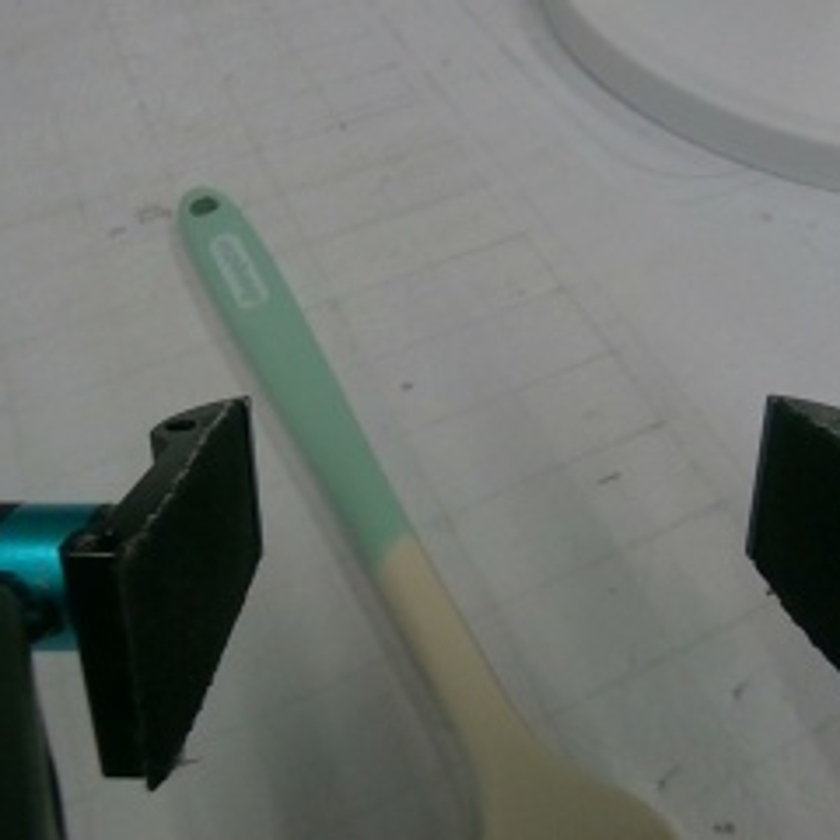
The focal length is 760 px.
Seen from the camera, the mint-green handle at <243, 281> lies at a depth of 17 centimeters.
